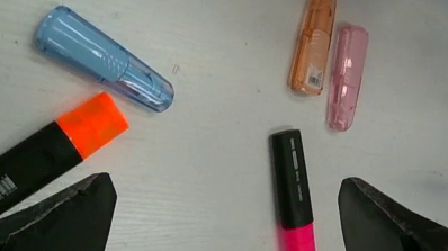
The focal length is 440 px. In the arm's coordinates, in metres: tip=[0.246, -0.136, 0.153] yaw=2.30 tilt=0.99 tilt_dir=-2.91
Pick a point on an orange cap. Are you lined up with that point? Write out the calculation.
Orange cap: at (97, 120)
Going straight down, the gripper lands at: (97, 153)
Gap right in the picture ≈ -0.004 m
Gap up in the picture ≈ 0.020 m
Picture right, in the arm's axes = (cos(yaw), sin(yaw)) = (cos(2.30), sin(2.30)) = (-0.666, 0.746)
Picture up, in the arm's axes = (-sin(yaw), cos(yaw)) = (-0.746, -0.666)
Move = gap right × picture right + gap up × picture up = -0.004 × (-0.666, 0.746) + 0.020 × (-0.746, -0.666) = (-0.012, -0.016) m
New position = tip + move = (0.246, -0.136) + (-0.012, -0.016) = (0.234, -0.152) m
Distance to move = √((-0.012)² + (-0.016)²) = 0.02000 m
Lined up (within 0.02 m)? 0.02000 ≥ 0.02, so no
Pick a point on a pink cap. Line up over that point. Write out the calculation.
Pink cap: at (299, 244)
Going straight down, the gripper lands at: (97, 153)
Gap right in the picture ≈ 0.147 m
Gap up in the picture ≈ -0.077 m
Picture right, in the arm's axes = (cos(yaw), sin(yaw)) = (cos(2.30), sin(2.30)) = (-0.666, 0.746)
Picture up, in the arm's axes = (-sin(yaw), cos(yaw)) = (-0.746, -0.666)
Move = gap right × picture right + gap up × picture up = 0.147 × (-0.666, 0.746) + (-0.077) × (-0.746, -0.666) = (-0.040, 0.161) m
New position = tip + move = (0.246, -0.136) + (-0.040, 0.161) = (0.206, 0.025) m
Distance to move = √((-0.040)² + 0.161²) = 0.166 m
Lined up already (within 0.02 m)? 0.166 ≥ 0.02, so no
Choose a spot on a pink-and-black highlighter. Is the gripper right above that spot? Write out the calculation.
Pink-and-black highlighter: at (295, 213)
Going straight down, the gripper lands at: (97, 153)
Gap right in the picture ≈ 0.141 m
Gap up in the picture ≈ -0.052 m
Picture right, in the arm's axes = (cos(yaw), sin(yaw)) = (cos(2.30), sin(2.30)) = (-0.666, 0.746)
Picture up, in the arm's axes = (-sin(yaw), cos(yaw)) = (-0.746, -0.666)
Move = gap right × picture right + gap up × picture up = 0.141 × (-0.666, 0.746) + (-0.052) × (-0.746, -0.666) = (-0.055, 0.140) m
New position = tip + move = (0.246, -0.136) + (-0.055, 0.140) = (0.191, 0.004) m
Distance to move = √((-0.055)² + 0.140²) = 0.150 m
Lined up (within 0.02 m)? 0.150 ≥ 0.02, so no
